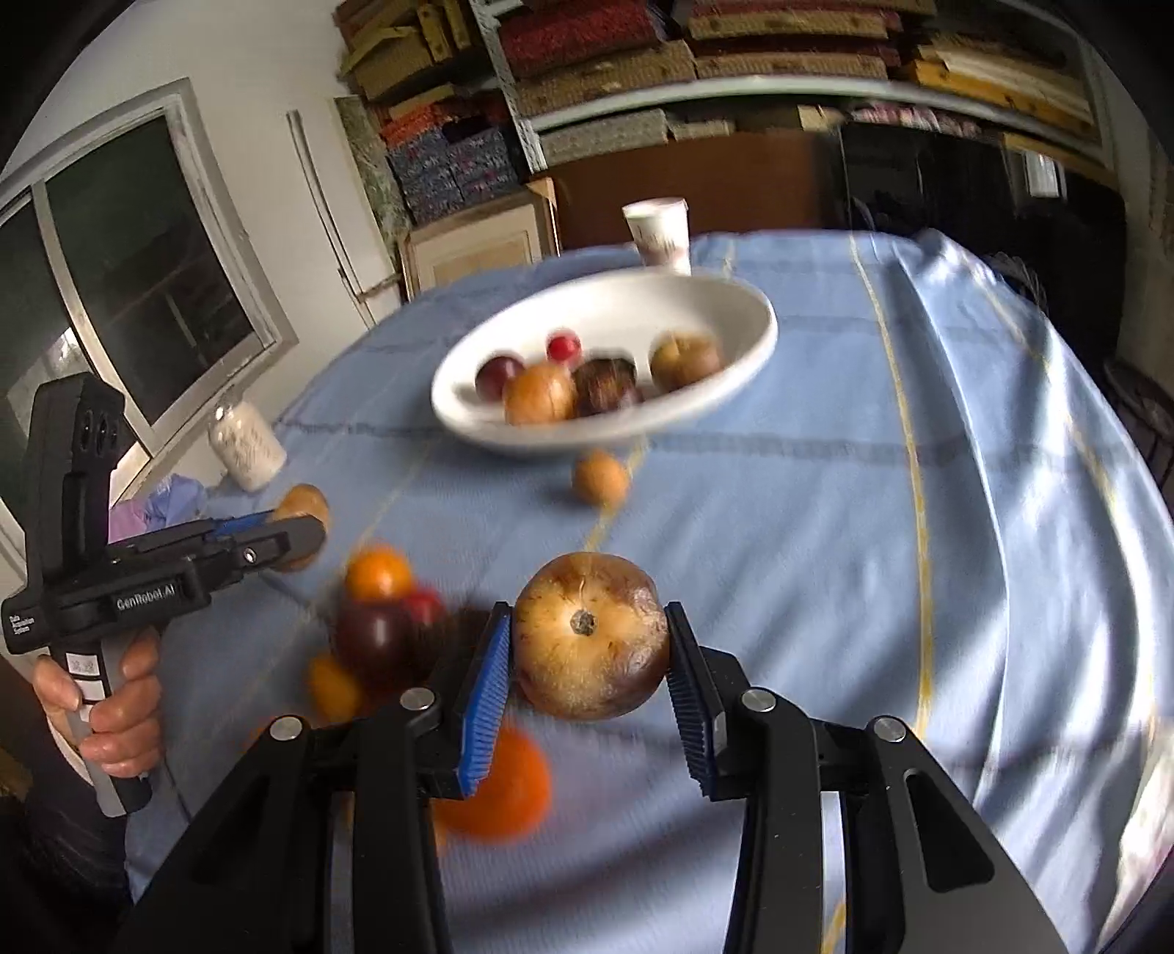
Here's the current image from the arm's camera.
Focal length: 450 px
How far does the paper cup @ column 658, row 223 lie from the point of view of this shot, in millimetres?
About 419 mm.
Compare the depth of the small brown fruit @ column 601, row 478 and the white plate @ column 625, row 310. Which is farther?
The white plate is the farther one.
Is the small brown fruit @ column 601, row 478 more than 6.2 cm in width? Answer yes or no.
no
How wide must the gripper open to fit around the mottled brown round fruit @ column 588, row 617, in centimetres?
Roughly 3.8 cm.
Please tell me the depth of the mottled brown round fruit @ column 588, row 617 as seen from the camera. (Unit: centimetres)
About 10.8 cm.
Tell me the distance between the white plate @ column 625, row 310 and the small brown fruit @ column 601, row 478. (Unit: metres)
Somewhere around 0.237 m.
